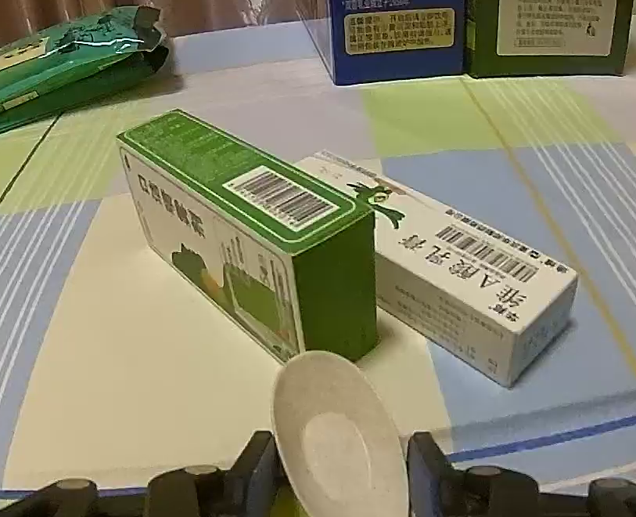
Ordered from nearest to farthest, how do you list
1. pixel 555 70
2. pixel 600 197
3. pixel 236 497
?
1. pixel 236 497
2. pixel 600 197
3. pixel 555 70

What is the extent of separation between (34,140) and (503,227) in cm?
30.7

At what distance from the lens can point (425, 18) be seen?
0.36 metres

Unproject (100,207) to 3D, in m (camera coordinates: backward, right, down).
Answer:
(-0.285, -0.111, -0.027)

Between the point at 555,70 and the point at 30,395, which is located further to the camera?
the point at 555,70

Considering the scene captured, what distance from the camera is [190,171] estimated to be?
19.0 cm

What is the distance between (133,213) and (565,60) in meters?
0.31

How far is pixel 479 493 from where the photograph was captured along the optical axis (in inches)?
3.93

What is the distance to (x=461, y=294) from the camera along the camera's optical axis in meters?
0.18

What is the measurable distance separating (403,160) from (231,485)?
219 mm

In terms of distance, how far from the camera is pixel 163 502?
88 mm

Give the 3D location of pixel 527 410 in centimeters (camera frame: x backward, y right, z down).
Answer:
(-17.1, 6.6, 4.7)

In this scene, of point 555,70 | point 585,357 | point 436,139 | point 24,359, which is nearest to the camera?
point 585,357

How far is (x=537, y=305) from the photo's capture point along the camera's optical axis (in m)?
0.17

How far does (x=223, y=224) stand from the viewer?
6.88 inches

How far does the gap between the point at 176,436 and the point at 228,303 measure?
0.05m

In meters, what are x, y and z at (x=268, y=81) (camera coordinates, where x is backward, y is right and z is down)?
(-0.396, -0.035, -0.124)

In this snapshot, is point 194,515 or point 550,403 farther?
point 550,403

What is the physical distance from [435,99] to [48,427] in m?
0.29

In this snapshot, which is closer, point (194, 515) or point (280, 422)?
point (194, 515)

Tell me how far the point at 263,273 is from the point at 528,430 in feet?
0.31

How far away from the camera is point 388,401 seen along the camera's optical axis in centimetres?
17.9

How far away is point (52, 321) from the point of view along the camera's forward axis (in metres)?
0.22
